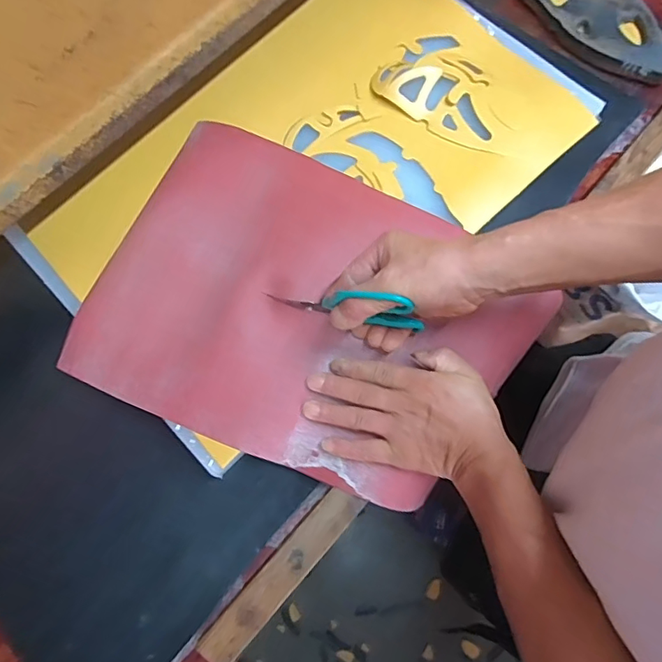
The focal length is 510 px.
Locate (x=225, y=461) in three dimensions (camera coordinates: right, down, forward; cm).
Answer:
(-9.8, 12.2, 47.4)

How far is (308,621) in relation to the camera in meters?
1.246

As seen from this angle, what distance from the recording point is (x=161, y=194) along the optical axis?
1.765 feet

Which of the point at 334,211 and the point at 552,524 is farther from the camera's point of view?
the point at 334,211

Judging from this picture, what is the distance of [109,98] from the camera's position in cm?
50.2

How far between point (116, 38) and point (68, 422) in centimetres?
37.1

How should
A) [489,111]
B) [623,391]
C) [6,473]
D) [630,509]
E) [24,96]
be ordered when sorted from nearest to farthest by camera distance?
[630,509] → [623,391] → [24,96] → [6,473] → [489,111]

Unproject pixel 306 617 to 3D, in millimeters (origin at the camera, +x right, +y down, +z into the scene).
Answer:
(-61, 705, 1248)

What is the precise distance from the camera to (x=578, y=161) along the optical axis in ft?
2.020

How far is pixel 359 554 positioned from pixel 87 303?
1017mm

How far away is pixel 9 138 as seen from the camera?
0.452m

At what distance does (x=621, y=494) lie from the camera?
0.315 metres

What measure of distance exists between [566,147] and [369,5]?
0.315m

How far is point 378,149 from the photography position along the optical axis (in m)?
0.576

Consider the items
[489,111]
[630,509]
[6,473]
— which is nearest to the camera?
[630,509]

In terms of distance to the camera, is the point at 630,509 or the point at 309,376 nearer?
the point at 630,509

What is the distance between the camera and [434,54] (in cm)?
60.3

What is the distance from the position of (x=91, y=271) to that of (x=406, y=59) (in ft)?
1.542

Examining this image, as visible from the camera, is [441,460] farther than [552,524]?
Yes

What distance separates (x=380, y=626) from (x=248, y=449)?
993mm

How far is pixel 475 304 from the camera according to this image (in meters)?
0.418

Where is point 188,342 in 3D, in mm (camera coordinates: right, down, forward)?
(-141, 11, 502)

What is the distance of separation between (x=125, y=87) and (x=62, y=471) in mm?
386
